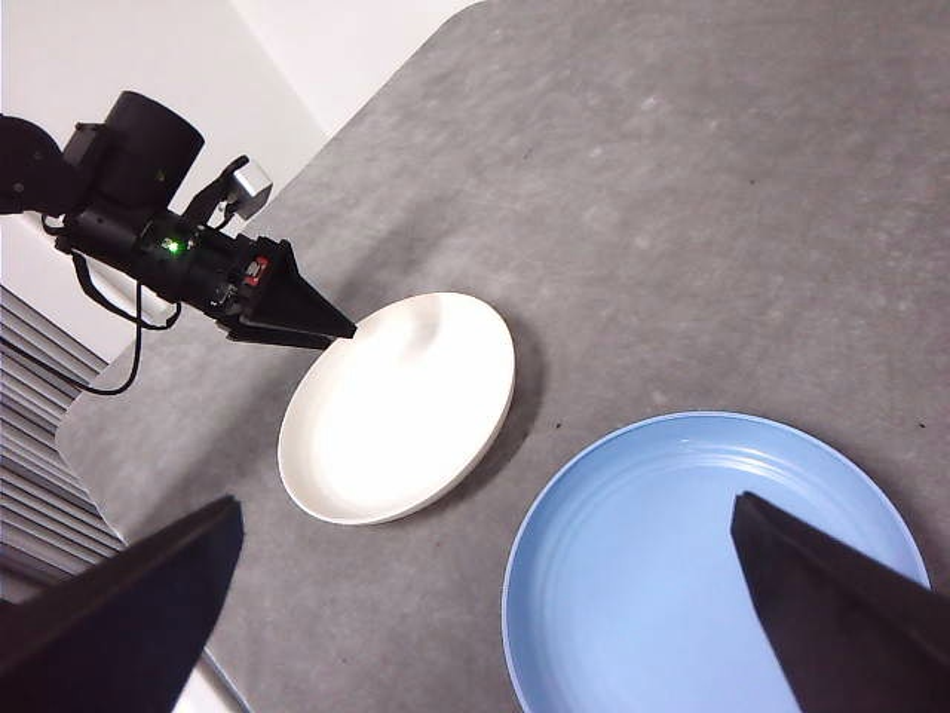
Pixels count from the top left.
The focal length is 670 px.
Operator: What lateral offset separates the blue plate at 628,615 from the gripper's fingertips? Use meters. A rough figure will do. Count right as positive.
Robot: 0.07
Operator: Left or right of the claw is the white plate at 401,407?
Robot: left
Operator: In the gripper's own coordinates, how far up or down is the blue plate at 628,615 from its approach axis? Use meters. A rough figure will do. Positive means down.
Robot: 0.18
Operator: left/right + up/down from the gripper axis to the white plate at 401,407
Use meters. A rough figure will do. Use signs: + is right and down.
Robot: -0.06, 0.15
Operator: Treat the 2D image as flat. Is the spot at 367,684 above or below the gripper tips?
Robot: below
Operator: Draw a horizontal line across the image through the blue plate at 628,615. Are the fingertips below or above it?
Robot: above
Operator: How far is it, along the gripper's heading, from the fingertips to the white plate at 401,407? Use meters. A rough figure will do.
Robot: 0.35
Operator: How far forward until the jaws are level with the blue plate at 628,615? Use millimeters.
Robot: 170
